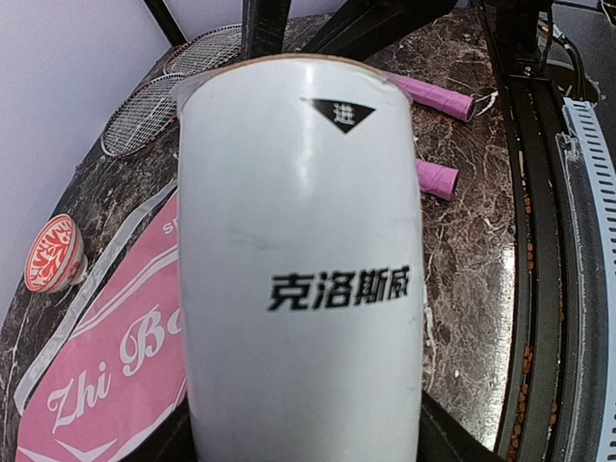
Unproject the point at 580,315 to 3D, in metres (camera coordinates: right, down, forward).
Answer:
(0.223, 0.066, 0.190)

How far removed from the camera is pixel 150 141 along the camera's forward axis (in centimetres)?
48.1

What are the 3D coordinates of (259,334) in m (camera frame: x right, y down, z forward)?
(-0.006, 0.015, 0.048)

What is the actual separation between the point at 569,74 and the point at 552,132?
5.53 inches

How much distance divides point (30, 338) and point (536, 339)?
61.4cm

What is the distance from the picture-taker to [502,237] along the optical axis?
246mm

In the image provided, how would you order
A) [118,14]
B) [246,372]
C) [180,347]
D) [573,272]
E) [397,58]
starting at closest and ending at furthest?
[246,372] → [573,272] → [180,347] → [397,58] → [118,14]

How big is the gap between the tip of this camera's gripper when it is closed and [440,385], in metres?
0.164

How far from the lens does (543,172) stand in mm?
260

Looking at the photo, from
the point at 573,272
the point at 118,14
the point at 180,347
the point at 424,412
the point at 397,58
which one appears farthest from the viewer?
the point at 118,14

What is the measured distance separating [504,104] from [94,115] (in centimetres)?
74.9

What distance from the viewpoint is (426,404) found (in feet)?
0.275

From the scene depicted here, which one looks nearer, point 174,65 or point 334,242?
point 334,242

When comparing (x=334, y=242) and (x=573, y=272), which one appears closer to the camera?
(x=334, y=242)

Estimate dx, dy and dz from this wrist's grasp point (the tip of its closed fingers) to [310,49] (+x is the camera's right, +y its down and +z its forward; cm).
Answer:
(0.1, -12.1, 1.6)

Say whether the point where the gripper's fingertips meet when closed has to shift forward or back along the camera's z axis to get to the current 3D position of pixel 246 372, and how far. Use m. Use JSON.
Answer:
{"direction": "back", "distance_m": 0.044}

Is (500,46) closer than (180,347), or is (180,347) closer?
(180,347)

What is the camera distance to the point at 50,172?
516 mm

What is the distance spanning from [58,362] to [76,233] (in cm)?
16.3

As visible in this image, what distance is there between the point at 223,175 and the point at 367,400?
44 mm

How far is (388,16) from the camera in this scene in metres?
0.086

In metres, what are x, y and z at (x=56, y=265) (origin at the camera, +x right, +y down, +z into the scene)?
(-0.351, 0.047, 0.386)

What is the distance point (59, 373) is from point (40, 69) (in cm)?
55.3

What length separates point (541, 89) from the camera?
307 millimetres

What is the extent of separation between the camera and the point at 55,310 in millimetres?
370

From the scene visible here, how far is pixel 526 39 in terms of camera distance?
320 mm

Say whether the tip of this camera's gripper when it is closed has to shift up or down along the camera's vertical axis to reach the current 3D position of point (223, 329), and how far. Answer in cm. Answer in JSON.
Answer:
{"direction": "up", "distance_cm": 3.8}
